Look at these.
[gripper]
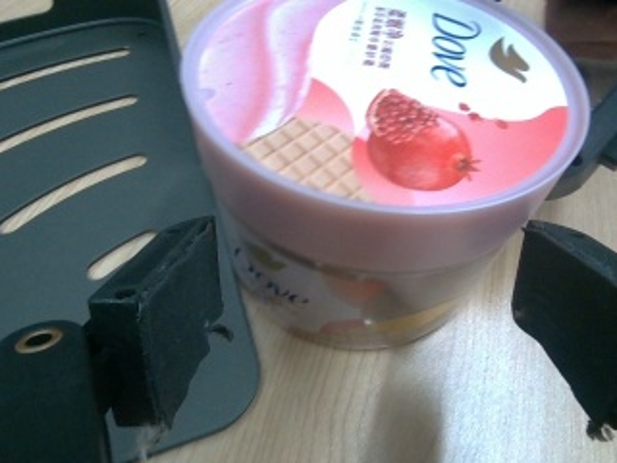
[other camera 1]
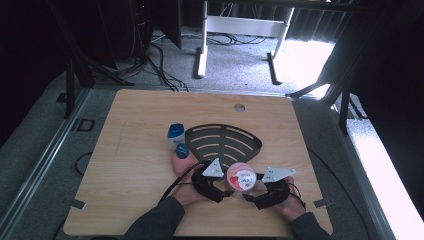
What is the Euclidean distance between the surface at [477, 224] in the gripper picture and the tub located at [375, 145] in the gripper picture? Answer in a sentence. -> The direct distance between the surface at [477, 224] in the gripper picture and the tub located at [375, 145] in the gripper picture works out to 23 millimetres.
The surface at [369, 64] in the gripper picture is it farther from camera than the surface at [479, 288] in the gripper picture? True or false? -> false
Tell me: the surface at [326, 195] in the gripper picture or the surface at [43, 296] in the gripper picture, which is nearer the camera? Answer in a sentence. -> In the comparison between the surface at [326, 195] in the gripper picture and the surface at [43, 296] in the gripper picture, the closer to the camera is the surface at [326, 195] in the gripper picture.
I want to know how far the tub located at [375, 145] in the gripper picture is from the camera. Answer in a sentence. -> Looking through the camera, the tub located at [375, 145] in the gripper picture is about 75 millimetres away.
